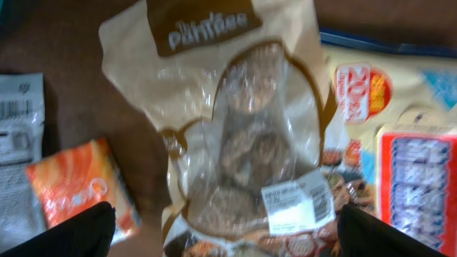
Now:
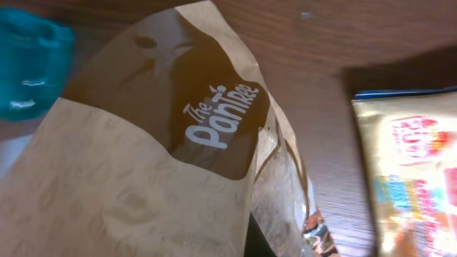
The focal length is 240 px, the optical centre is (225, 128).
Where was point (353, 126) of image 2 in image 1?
hidden
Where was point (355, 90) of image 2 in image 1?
hidden
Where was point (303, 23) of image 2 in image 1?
out of view
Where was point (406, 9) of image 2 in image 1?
out of view
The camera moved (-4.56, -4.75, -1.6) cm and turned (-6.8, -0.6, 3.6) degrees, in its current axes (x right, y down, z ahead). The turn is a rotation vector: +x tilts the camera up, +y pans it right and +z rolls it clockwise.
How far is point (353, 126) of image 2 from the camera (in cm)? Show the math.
In image 1: hidden, so can't triangulate
Depth by eye ≈ 20.3 cm
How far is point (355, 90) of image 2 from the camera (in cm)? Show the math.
In image 1: hidden, so can't triangulate
Depth by eye ≈ 19.8 cm
